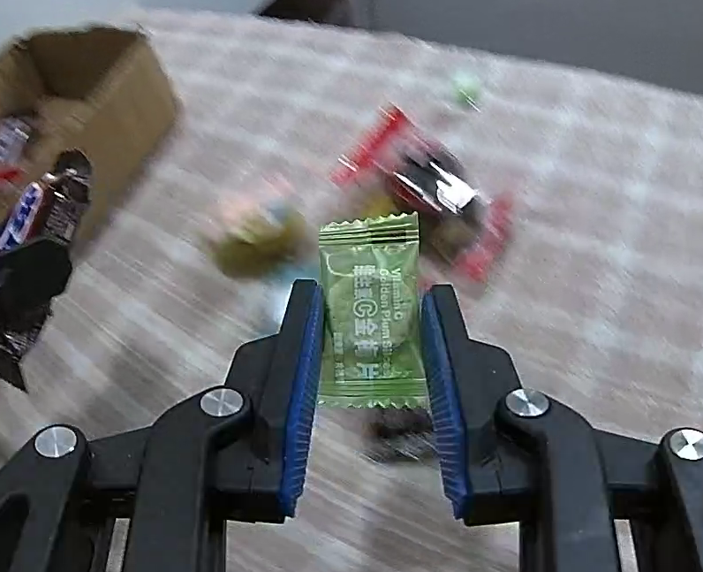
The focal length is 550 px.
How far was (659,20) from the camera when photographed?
0.574 meters

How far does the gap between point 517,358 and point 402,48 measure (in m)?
0.213

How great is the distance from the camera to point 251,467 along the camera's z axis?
0.078 meters

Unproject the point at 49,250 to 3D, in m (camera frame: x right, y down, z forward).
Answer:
(-0.094, -0.007, 0.152)

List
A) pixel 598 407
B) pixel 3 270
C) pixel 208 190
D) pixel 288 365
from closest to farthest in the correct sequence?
1. pixel 288 365
2. pixel 3 270
3. pixel 598 407
4. pixel 208 190

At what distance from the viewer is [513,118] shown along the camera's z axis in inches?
10.55

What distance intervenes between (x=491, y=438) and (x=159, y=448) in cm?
4.9

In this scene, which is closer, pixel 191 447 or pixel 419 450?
pixel 191 447

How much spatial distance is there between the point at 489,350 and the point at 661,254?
0.515 feet

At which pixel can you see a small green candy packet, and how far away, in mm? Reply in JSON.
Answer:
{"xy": [373, 319], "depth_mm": 139}

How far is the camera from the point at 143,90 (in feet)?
0.923

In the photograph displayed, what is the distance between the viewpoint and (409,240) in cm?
14.3

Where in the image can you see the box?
[71, 125]

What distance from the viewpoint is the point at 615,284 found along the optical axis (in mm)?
210

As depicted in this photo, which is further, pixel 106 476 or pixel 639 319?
pixel 639 319

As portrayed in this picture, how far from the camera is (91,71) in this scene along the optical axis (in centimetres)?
33.1

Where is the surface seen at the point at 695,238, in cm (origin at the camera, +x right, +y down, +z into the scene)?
(15.3, -1.4, 20.9)

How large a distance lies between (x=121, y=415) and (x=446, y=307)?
6.79 inches

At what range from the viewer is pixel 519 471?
0.243 ft
